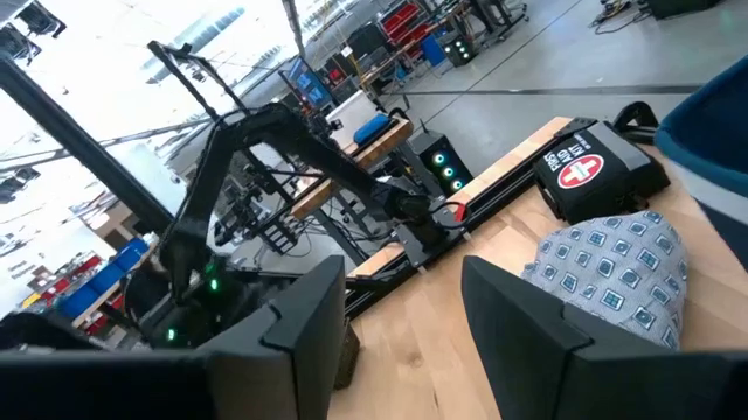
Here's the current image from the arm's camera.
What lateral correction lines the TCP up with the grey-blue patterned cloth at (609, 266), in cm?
Right 23.0 cm.

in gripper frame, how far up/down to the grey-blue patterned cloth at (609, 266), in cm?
Down 13.6 cm.

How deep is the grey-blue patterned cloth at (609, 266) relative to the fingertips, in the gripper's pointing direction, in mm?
244 mm.

